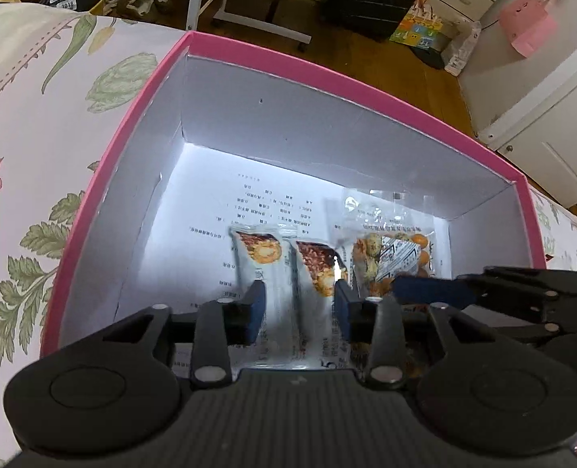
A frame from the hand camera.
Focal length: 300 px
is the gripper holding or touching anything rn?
It's reaching over the clear packets in the box with its fingers open, and no firm grip on one is visible.
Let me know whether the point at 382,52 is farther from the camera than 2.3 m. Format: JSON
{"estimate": false}
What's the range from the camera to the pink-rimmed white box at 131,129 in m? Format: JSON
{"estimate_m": 0.115}
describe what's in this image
A black gripper reaches into a white box with a pink rim that holds a few clear packets of brownish contents, with a leaf-patterned cloth around it and a wooden floor behind.
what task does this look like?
Probably picking or placing packets in a box
